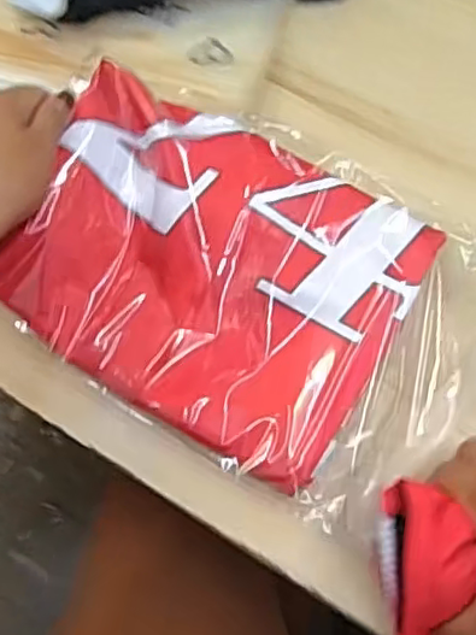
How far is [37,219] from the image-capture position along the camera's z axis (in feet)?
1.448

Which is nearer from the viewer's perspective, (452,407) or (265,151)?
(452,407)

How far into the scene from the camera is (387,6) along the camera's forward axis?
54.5 cm

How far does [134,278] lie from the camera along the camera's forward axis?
463 millimetres

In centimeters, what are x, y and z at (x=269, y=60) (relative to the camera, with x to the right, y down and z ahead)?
(2.2, -18.3, 52.6)

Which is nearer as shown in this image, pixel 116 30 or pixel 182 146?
pixel 182 146

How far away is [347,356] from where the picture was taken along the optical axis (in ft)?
1.421

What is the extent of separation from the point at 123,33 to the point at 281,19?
0.115 m

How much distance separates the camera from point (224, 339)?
0.435 meters

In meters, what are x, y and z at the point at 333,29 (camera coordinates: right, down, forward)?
(0.069, -0.211, 0.540)

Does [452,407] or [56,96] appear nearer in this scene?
[452,407]

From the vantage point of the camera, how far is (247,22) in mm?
535

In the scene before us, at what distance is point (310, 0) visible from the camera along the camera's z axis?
1.782ft

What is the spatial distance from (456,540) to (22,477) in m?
0.831

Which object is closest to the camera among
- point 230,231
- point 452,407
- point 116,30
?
point 452,407

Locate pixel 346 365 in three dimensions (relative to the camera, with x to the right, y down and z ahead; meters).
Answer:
(0.064, 0.029, 0.432)

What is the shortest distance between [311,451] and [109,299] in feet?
0.517

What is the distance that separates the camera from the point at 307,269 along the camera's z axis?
17.44 inches

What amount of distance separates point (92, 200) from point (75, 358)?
0.099 m

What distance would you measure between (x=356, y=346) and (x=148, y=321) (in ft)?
0.418

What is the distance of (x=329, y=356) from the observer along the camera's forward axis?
43.3 centimetres

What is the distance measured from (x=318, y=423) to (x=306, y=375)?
0.029 meters

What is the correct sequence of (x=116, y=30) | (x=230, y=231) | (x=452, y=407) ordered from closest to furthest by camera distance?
(x=452, y=407)
(x=230, y=231)
(x=116, y=30)
